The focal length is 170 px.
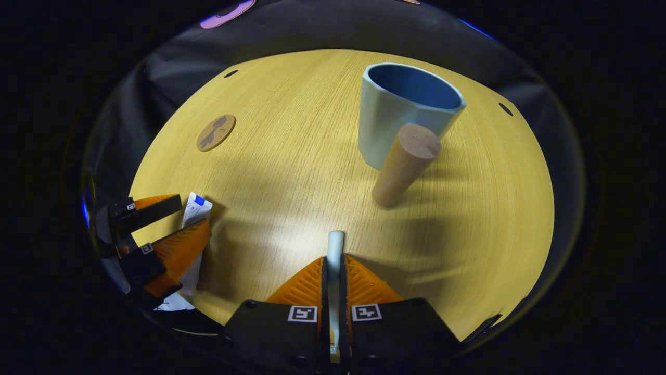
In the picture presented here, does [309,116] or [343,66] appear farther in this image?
[343,66]

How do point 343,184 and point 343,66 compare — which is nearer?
point 343,184

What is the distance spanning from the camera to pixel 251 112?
0.737 ft

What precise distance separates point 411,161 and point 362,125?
0.259 feet

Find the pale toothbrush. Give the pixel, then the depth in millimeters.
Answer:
[335,250], 139 millimeters

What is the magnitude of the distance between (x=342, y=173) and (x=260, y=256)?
132mm

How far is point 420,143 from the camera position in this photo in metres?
0.06

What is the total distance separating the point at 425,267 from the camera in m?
0.13

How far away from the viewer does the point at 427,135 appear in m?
0.06

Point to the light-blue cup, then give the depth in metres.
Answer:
(400, 114), 0.084 metres

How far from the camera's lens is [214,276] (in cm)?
14.2

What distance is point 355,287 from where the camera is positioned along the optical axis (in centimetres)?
9.0

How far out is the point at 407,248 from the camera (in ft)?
0.46

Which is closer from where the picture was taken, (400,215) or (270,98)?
(400,215)

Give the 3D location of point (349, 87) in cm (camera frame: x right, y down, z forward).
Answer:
(2.7, -19.8, 22.6)

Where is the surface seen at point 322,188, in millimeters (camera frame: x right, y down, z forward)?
(-11, -3, 168)

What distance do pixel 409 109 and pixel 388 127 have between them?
0.086 feet

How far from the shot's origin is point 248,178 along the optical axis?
180 mm

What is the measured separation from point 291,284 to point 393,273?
96 mm
